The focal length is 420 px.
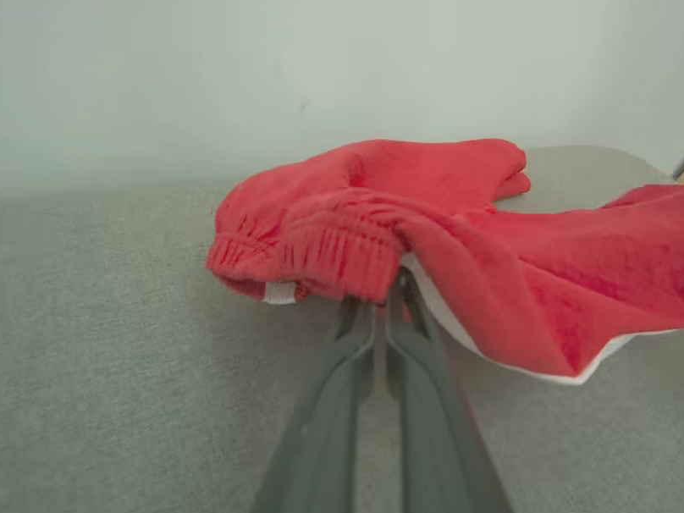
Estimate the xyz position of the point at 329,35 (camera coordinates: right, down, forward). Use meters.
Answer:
(-0.011, -0.208, 0.379)

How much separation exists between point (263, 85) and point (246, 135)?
5.4cm

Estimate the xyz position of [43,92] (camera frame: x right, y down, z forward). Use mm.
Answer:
(-220, -121, 311)

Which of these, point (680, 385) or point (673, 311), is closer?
point (673, 311)

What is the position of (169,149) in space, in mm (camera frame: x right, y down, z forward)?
(-157, -99, 388)

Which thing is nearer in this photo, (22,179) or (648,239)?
(648,239)

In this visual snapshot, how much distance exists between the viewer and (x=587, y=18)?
513mm

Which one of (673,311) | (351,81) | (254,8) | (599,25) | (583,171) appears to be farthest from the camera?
(599,25)

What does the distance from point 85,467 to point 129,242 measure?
120 millimetres

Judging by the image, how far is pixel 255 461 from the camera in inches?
6.36

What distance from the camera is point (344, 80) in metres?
0.42

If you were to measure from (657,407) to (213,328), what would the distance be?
24.1 centimetres

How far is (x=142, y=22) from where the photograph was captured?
1.008 ft

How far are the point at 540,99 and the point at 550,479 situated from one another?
1.843ft

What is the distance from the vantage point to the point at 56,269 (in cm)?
21.3

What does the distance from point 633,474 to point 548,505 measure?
55mm

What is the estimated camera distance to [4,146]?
0.32 m

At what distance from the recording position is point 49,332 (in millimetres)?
186

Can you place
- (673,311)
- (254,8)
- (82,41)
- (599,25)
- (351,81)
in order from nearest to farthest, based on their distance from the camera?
(673,311), (82,41), (254,8), (351,81), (599,25)

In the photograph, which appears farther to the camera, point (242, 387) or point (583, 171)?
point (583, 171)

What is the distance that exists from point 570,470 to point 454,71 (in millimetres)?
436

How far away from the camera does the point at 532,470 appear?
0.18 meters

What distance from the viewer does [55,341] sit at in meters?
0.18
